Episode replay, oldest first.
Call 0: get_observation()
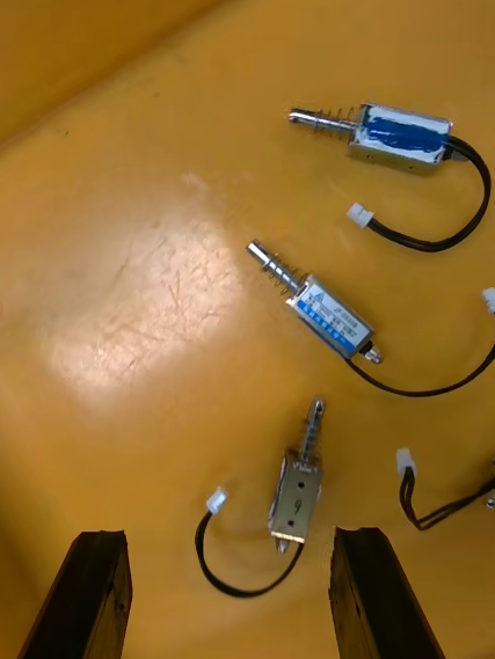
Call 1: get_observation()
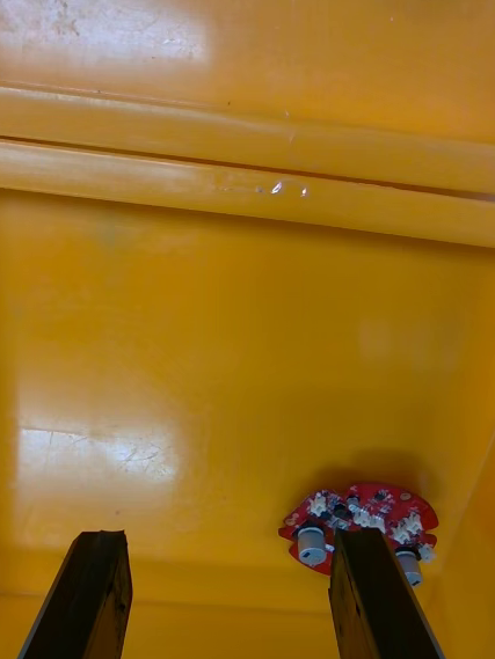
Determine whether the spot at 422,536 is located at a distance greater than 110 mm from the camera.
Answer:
yes
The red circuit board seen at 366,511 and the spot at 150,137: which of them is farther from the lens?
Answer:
the red circuit board seen at 366,511
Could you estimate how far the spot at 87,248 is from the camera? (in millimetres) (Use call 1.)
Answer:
217 mm
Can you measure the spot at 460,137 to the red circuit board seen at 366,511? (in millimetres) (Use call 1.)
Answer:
203 mm
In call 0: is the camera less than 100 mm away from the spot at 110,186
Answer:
no
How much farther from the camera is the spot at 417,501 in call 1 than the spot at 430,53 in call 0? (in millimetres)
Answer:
104 mm
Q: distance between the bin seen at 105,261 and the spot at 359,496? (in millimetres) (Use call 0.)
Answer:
134 mm
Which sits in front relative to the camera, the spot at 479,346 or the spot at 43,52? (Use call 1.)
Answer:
the spot at 43,52
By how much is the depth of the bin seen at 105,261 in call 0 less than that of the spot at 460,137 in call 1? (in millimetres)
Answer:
31 mm
